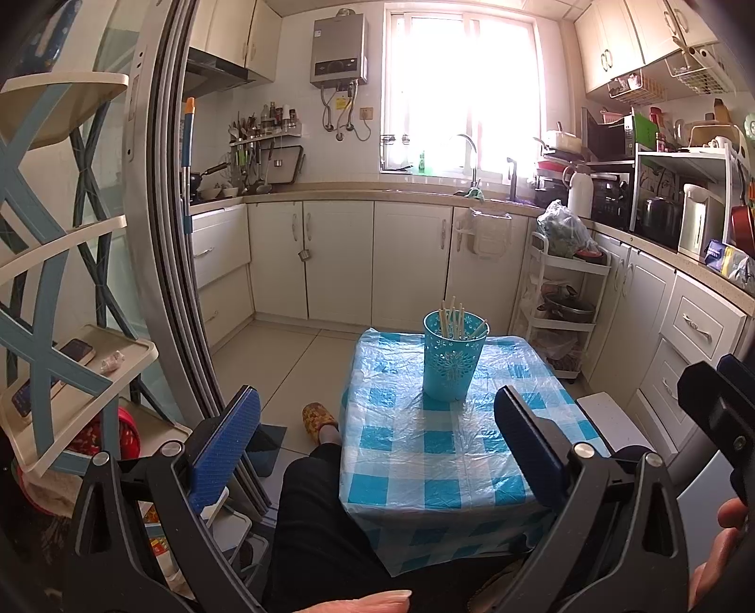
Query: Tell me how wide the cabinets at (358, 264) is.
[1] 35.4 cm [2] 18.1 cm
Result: 1
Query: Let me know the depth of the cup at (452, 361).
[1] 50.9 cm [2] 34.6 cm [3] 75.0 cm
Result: 1
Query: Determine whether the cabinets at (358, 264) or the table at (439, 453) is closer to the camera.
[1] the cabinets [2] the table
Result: 2
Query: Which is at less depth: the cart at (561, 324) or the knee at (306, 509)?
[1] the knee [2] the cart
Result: 1
